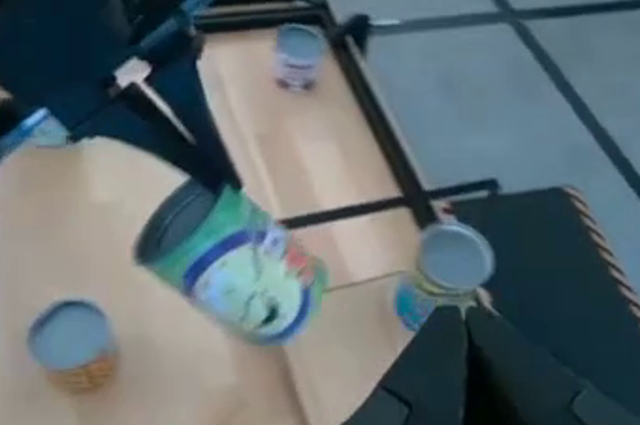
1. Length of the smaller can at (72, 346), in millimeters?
At its longest, the smaller can at (72, 346) measures roughly 82 mm.
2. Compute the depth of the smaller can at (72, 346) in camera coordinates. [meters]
The smaller can at (72, 346) appears at a camera distance of 0.508 m.
